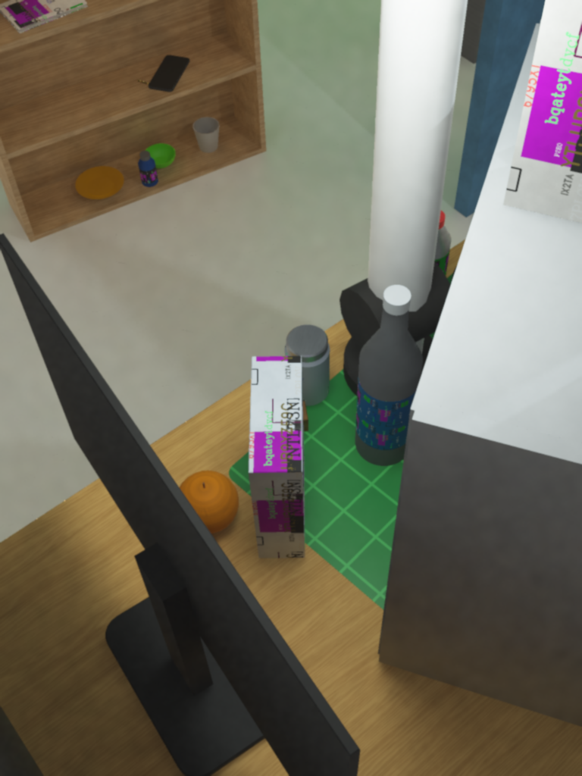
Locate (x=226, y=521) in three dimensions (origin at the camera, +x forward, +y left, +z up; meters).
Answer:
(1.183, 0.080, -0.166)

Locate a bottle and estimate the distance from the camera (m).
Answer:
(387,383), 1.118 m

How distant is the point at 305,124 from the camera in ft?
9.834

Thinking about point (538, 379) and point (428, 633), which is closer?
point (538, 379)

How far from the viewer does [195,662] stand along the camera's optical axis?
3.335ft

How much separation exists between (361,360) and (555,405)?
44.5 cm

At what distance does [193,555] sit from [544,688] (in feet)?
1.561

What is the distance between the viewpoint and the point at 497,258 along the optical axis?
0.793m

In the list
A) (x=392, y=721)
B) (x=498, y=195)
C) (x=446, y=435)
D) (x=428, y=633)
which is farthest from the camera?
(x=392, y=721)

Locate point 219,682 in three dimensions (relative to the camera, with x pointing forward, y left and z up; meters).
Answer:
(1.095, 0.082, -0.339)

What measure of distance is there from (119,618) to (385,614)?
0.340 meters

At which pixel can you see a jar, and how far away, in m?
(312, 361), 1.245 m

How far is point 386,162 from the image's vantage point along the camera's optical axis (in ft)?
3.335

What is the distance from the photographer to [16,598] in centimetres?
117.3

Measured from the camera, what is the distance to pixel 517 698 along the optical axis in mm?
1062

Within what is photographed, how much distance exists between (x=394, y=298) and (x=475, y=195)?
1746mm

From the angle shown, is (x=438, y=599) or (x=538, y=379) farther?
(x=438, y=599)

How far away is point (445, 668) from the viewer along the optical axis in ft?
3.489

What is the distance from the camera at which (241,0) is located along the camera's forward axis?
257.0 cm
